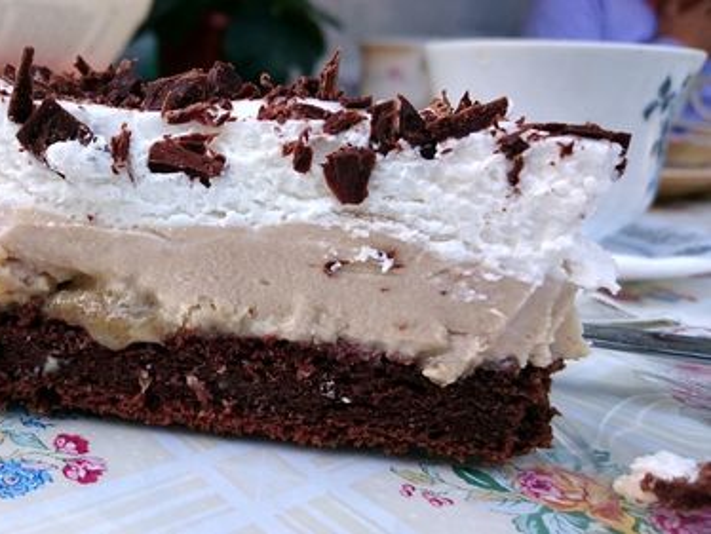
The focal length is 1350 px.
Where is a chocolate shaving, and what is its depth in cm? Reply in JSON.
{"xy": [584, 132], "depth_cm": 18.5}
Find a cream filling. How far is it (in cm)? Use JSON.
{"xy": [217, 284], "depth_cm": 19.5}
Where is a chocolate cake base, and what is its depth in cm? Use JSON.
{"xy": [211, 379], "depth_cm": 20.0}
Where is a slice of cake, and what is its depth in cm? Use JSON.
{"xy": [223, 255], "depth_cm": 19.4}
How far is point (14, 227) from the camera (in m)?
0.19
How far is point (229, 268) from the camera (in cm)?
19.4
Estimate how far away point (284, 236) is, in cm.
19.1
